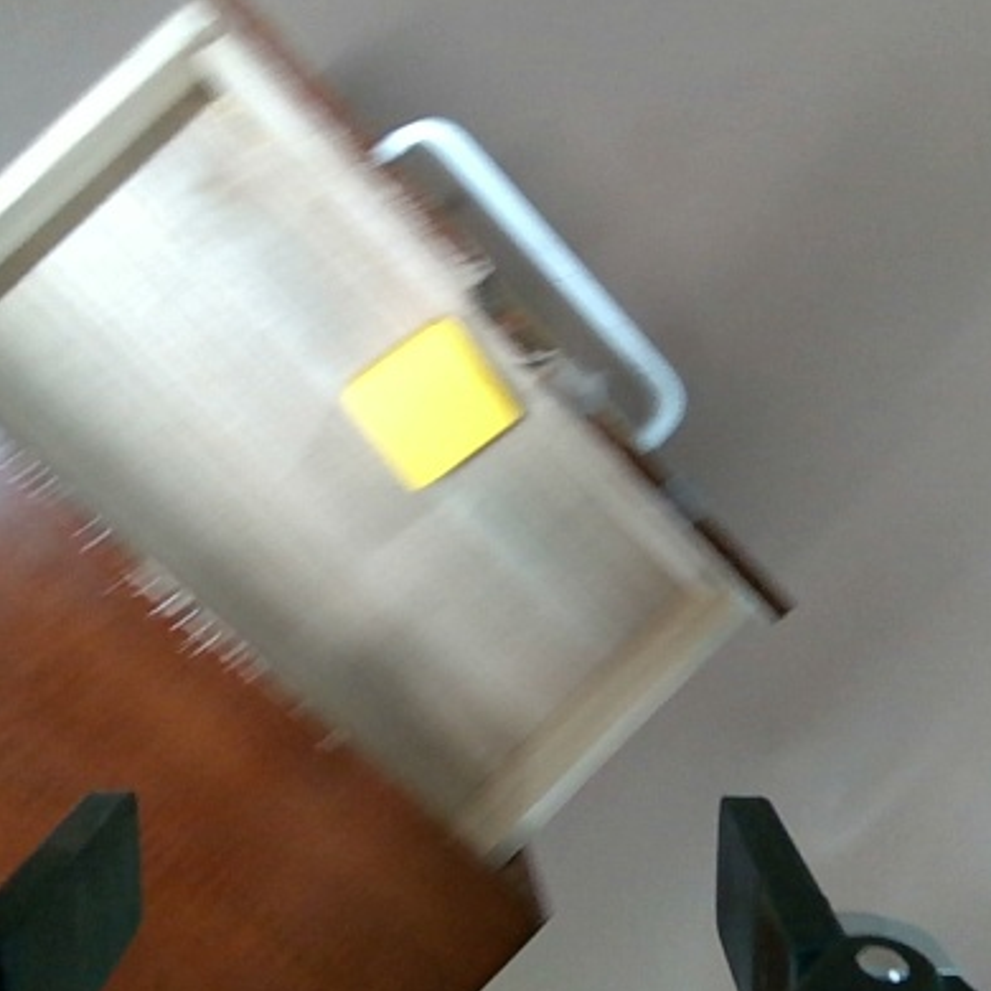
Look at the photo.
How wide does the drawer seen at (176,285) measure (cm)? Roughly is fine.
Probably around 16 centimetres.
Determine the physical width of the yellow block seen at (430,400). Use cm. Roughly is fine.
5 centimetres wide.
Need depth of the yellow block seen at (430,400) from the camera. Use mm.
Roughly 379 millimetres.
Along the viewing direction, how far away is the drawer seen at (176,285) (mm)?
Roughly 404 millimetres from the viewpoint.
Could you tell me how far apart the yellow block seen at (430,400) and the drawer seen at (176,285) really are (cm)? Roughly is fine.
Straight line: 12 centimetres.
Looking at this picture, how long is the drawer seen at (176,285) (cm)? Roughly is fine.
It's about 32 centimetres long.
